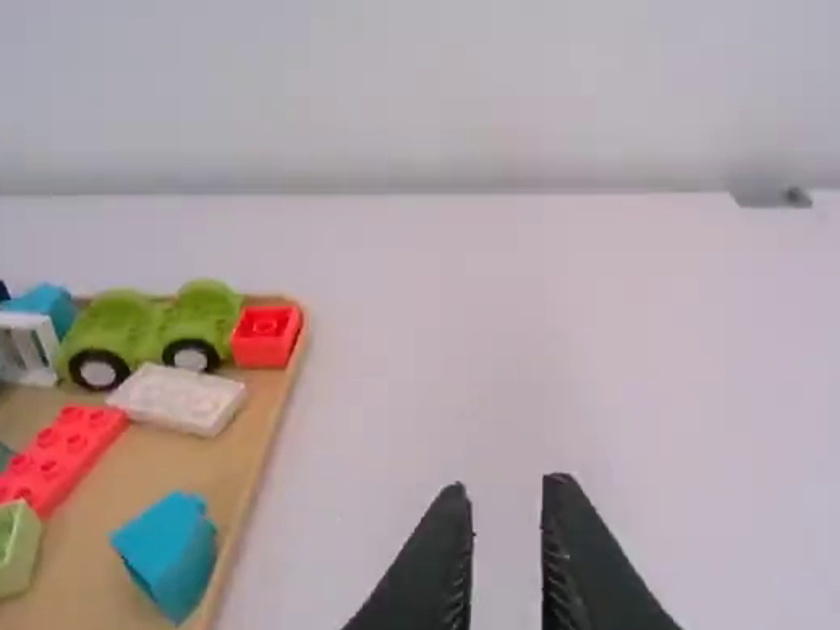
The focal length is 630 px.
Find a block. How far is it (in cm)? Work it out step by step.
Pixel: (165, 548)
Opposite edges: (147, 511), (204, 592)
Size in pixels = sqrt((204 - 147)^2 + (592 - 511)^2) = 99 px
Physical size ≈ 4.0 cm
Distance from the camera = focal length * physical size / size in pixels = 630 * 4.0 / 99 = 25.5 cm
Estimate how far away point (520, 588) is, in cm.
26.6
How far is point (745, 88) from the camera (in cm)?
54.0
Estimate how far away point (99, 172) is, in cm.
56.5
